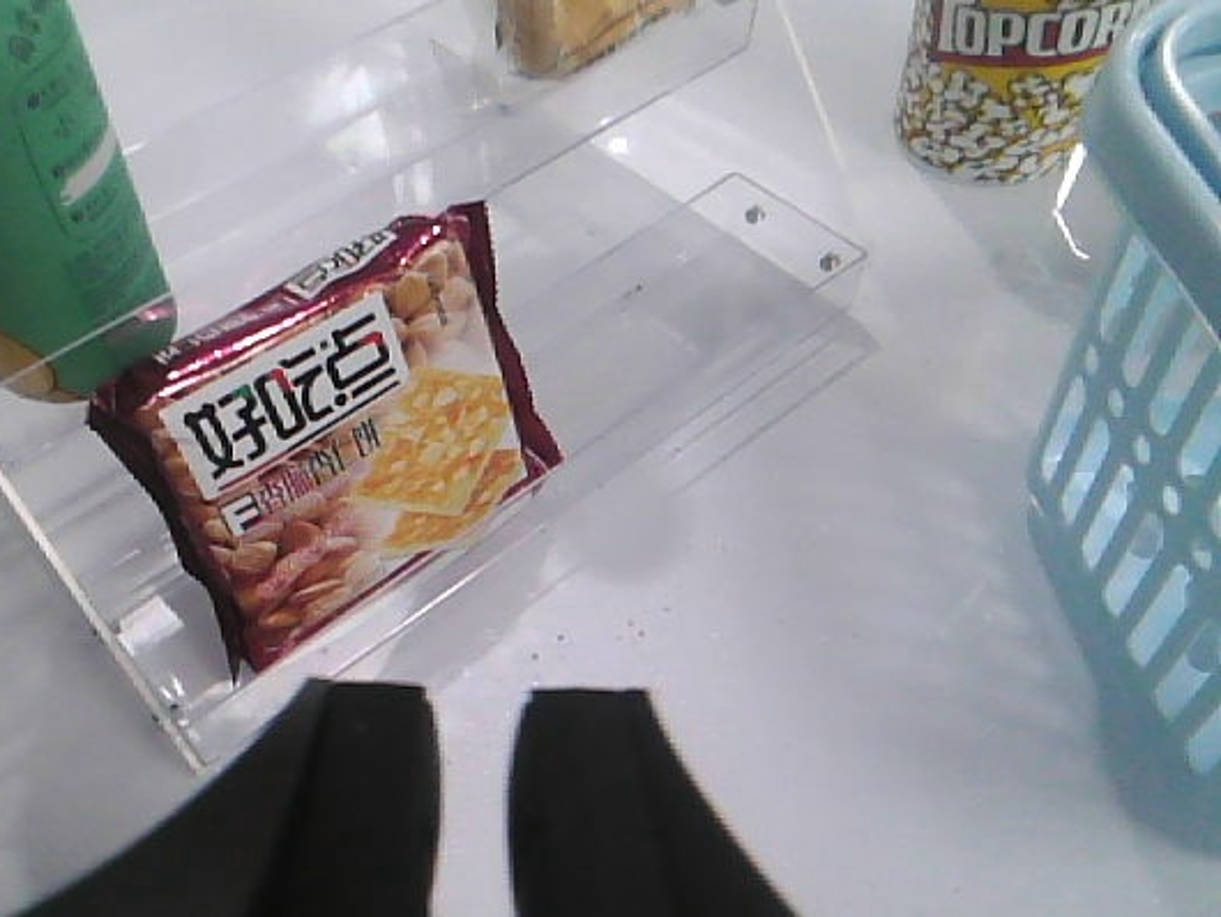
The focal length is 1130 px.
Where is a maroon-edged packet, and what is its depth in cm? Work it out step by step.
Position in the image: (328, 438)
Edge pixels: (173, 531), (510, 337)
Size in the image = √((510 − 173)² + (531 − 337)²) = 389 px
Actual size ≈ 13.5 cm
Distance from the camera = focal length × actual size ÷ size in the image = 1130 × 13.5 ÷ 389 = 39.2 cm
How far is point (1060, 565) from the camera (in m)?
0.417
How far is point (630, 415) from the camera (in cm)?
48.4
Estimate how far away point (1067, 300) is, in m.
0.512
